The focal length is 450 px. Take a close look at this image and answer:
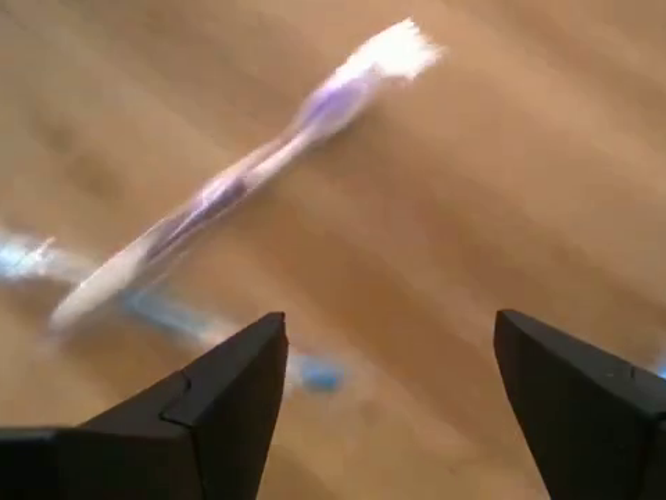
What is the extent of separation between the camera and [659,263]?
0.13 m

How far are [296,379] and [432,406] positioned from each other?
0.05m

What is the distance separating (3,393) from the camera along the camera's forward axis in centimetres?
21.2

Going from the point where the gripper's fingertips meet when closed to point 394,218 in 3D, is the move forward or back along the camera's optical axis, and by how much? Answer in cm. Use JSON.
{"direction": "forward", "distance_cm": 4.6}

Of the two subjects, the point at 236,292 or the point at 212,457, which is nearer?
the point at 212,457

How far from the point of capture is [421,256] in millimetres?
152

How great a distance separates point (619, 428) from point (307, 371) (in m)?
0.12

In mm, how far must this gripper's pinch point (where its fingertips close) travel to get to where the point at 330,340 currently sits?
57

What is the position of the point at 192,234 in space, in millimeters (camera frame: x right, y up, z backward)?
(-55, 6, -179)

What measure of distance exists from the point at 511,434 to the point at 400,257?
0.07m

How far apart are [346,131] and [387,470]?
0.12m

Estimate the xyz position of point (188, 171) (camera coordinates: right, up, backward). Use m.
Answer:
(-0.057, 0.031, -0.180)

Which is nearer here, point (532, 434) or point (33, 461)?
point (33, 461)

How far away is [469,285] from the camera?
14.7 cm

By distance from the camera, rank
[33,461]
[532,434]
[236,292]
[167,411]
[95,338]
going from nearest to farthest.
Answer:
1. [33,461]
2. [167,411]
3. [532,434]
4. [236,292]
5. [95,338]

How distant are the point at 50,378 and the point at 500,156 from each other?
8.16 inches

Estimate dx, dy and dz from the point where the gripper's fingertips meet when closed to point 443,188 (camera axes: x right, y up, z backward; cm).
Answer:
(2.1, 3.9, -4.1)

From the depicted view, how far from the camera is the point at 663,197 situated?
0.13 metres

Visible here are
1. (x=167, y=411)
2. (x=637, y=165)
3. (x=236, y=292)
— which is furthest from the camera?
(x=236, y=292)

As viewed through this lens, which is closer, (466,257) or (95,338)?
(466,257)

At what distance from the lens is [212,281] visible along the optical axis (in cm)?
17.7

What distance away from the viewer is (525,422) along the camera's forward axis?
0.09 metres

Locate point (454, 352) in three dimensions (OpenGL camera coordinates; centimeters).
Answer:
(4.1, -3.4, -14.8)

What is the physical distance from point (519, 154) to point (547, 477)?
0.10 metres

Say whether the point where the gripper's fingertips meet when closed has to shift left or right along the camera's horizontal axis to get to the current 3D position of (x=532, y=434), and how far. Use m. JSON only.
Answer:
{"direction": "right", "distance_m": 0.023}

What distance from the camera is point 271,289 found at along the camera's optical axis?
0.554ft

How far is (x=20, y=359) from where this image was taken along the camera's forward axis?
208 millimetres
